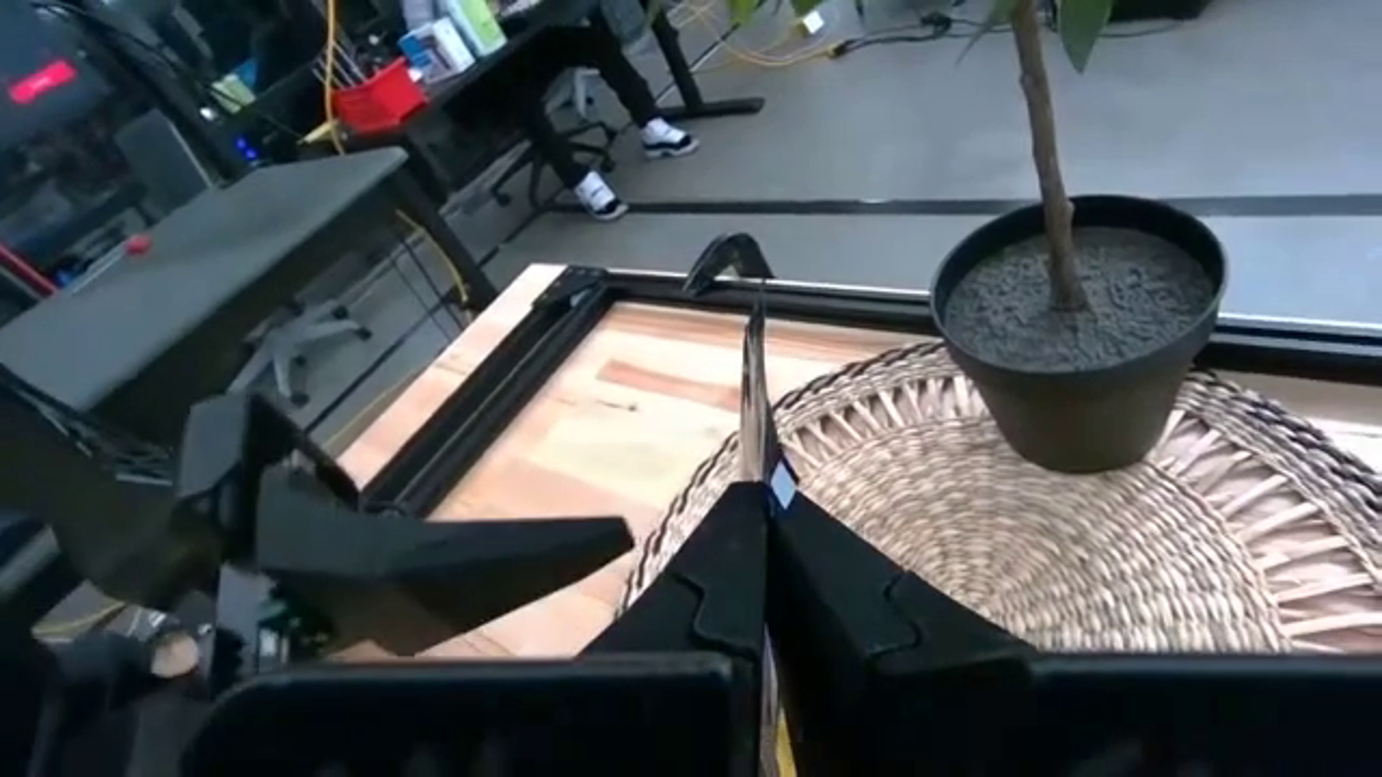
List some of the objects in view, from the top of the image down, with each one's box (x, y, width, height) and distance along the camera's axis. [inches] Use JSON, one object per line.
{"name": "potted plant", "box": [933, 0, 294, 473], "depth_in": 12.3}
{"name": "red box", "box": [333, 58, 95, 76], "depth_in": 81.1}
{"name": "office chair", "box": [490, 69, 128, 143], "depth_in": 150.8}
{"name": "white black shoe", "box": [639, 119, 61, 41], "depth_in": 126.1}
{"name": "gray desk", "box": [0, 149, 494, 293], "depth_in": 28.6}
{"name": "white black shoe", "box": [572, 171, 56, 51], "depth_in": 116.5}
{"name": "black plant pot", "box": [933, 196, 294, 277], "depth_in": 12.1}
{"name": "office chair", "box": [229, 298, 142, 110], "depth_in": 117.6}
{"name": "woven placemat", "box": [624, 343, 758, 309], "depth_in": 12.0}

